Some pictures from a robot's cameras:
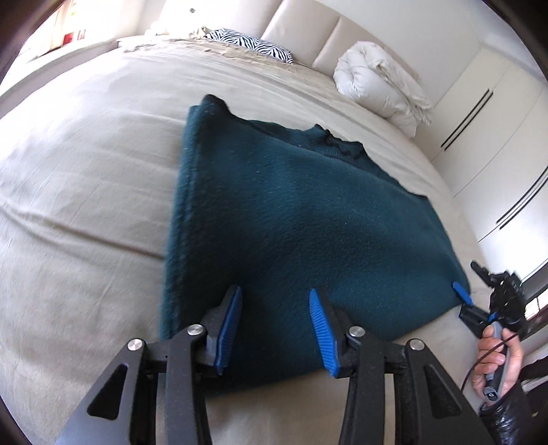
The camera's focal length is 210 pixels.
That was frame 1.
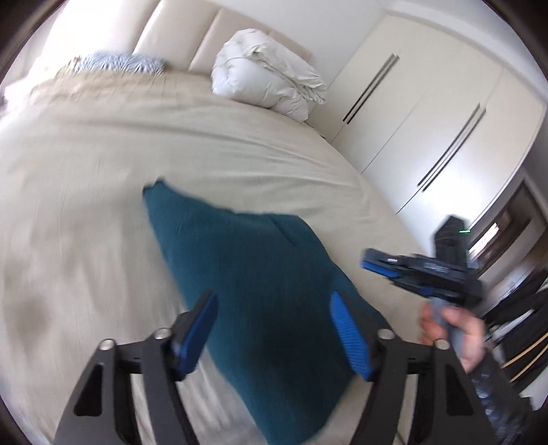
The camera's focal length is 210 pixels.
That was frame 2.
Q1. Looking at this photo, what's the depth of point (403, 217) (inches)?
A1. 56.8 inches

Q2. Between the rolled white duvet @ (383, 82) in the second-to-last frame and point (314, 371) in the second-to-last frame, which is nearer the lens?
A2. point (314, 371) in the second-to-last frame

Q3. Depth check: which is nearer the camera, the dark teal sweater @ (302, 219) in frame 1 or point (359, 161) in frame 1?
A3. the dark teal sweater @ (302, 219) in frame 1

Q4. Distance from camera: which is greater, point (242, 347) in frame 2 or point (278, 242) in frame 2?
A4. point (278, 242) in frame 2

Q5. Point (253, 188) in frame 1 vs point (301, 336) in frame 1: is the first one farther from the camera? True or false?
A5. true

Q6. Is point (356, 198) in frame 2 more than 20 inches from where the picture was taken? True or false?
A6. true

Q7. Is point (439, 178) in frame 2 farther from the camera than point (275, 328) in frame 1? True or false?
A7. true

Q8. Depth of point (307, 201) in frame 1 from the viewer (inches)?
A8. 6.5 inches

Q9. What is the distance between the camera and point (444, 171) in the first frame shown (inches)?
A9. 57.2 inches

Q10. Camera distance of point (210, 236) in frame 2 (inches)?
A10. 8.5 inches

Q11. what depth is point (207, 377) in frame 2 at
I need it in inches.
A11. 6.3 inches

